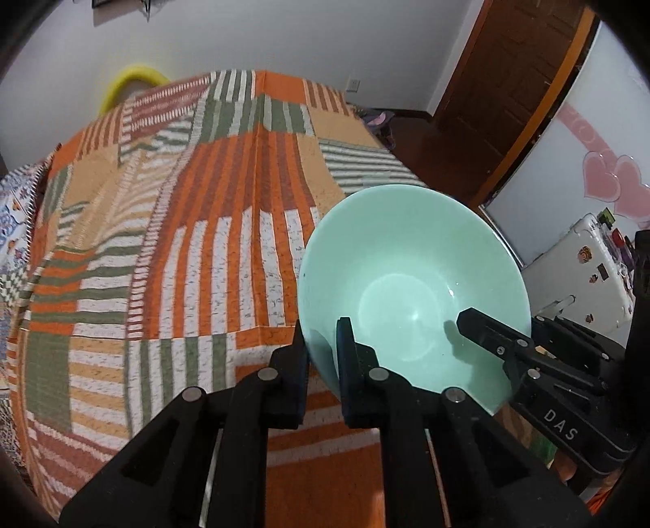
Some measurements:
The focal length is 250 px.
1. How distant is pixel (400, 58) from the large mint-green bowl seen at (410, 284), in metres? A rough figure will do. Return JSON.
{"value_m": 1.81}
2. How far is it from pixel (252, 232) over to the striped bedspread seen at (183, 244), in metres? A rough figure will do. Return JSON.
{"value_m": 0.07}
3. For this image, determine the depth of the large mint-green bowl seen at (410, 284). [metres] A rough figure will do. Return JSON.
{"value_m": 0.16}
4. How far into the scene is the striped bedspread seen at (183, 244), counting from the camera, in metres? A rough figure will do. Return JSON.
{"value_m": 0.20}
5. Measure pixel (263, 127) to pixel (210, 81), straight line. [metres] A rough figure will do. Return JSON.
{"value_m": 0.23}
